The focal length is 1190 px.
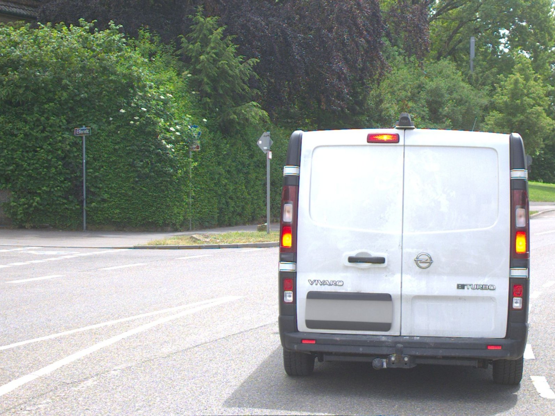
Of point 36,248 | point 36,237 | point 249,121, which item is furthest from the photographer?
point 249,121

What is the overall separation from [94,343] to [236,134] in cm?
2643

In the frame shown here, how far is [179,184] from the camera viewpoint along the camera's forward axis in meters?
33.4

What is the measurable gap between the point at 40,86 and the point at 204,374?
23955 millimetres

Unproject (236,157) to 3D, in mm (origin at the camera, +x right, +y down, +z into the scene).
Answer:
(-1269, -1534, 36468)

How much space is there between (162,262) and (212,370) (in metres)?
13.8

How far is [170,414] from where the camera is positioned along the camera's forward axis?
25.3 feet

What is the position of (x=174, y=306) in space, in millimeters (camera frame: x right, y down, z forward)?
(-1240, 1176, 14288)

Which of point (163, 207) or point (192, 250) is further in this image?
point (163, 207)

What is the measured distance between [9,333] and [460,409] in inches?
207

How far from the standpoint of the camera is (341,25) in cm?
3972

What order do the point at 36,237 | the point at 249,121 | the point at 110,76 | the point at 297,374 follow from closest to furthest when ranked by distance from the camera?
the point at 297,374 < the point at 36,237 < the point at 110,76 < the point at 249,121

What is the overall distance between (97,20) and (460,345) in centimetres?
3341

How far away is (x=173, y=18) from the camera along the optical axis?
44256 millimetres

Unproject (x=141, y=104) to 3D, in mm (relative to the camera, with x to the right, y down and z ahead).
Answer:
(-3796, -2881, 33174)

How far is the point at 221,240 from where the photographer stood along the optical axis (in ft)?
94.7

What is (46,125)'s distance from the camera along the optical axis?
106 ft

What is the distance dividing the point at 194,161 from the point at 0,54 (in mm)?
6094

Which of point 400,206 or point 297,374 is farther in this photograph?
point 297,374

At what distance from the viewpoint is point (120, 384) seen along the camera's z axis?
8.85 meters

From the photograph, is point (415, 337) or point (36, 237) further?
point (36, 237)

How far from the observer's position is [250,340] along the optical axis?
37.4 feet

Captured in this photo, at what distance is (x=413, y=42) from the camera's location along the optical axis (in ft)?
192
